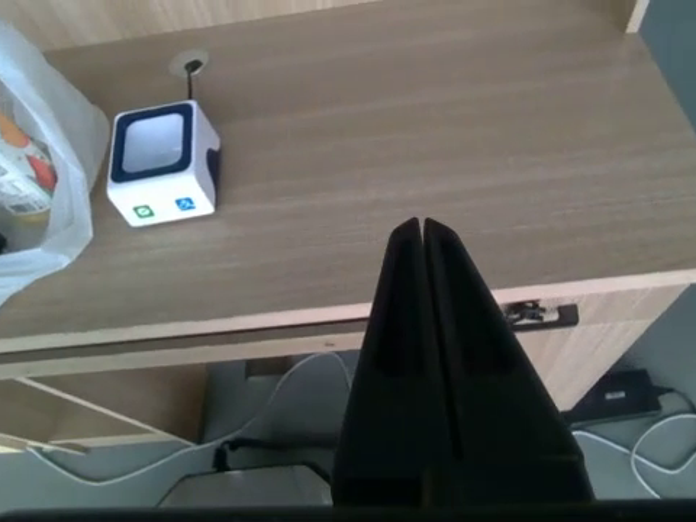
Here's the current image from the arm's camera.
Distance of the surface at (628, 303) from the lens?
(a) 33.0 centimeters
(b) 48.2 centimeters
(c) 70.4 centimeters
b
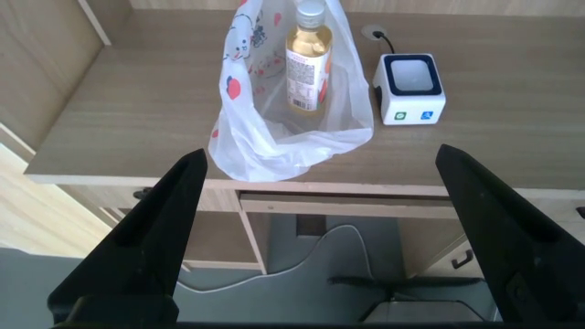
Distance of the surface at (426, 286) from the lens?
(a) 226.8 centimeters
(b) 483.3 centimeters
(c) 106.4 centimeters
c
